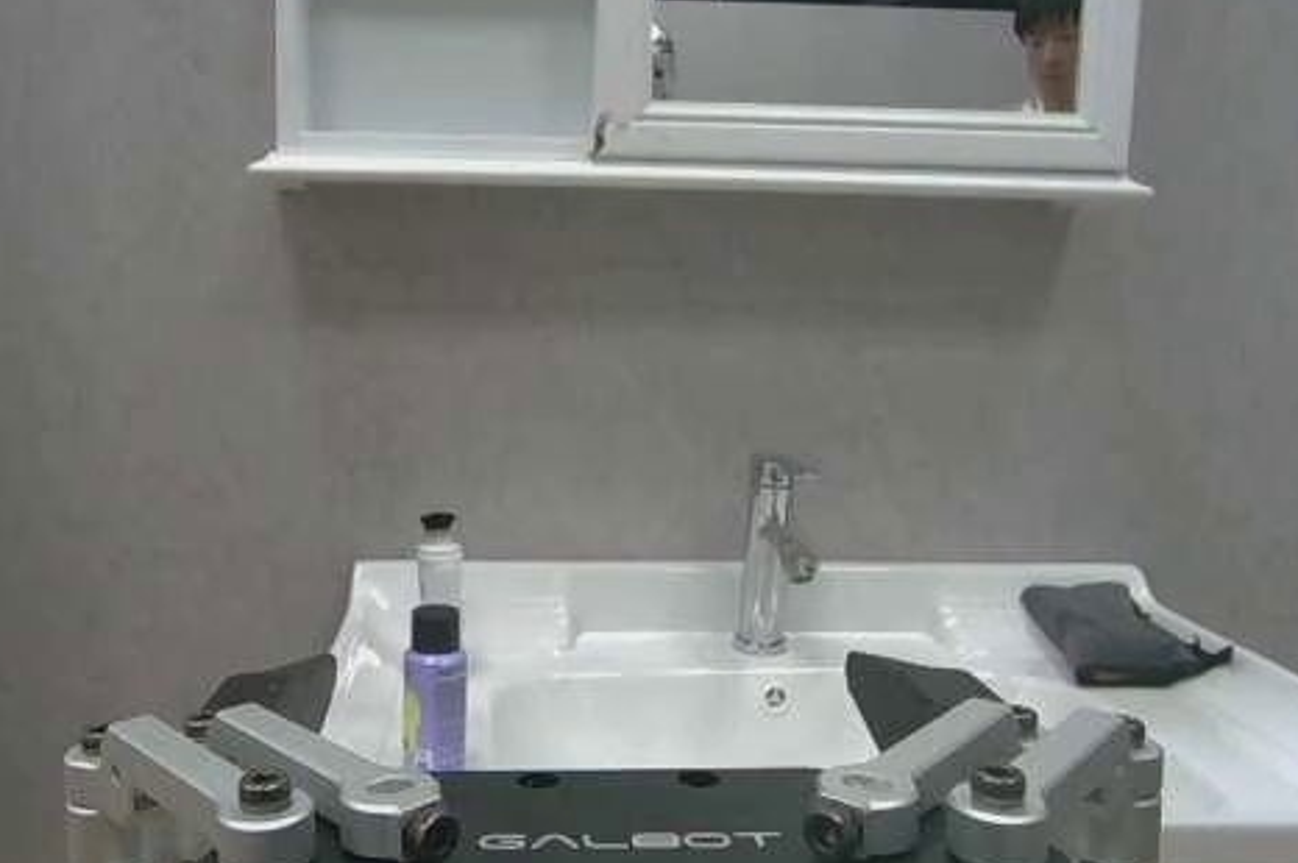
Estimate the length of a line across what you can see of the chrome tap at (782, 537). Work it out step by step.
Actual size ≈ 19.2 cm
Edge pixels: (771, 652), (790, 458)
Size in pixels = √((790 - 771)² + (652 - 458)²) = 195 px
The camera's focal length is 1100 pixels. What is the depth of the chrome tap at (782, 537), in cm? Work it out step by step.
Distance = focal length × actual size / size in pixels = 1100 × 19.2 / 195 = 108.3 cm
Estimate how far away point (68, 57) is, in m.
1.036
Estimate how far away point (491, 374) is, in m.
1.091
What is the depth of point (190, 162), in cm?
105.3
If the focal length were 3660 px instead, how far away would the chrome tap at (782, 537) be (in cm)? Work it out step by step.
Distance = focal length × actual size / size in pixels = 3660 × 19.2 / 195 = 360.4 cm
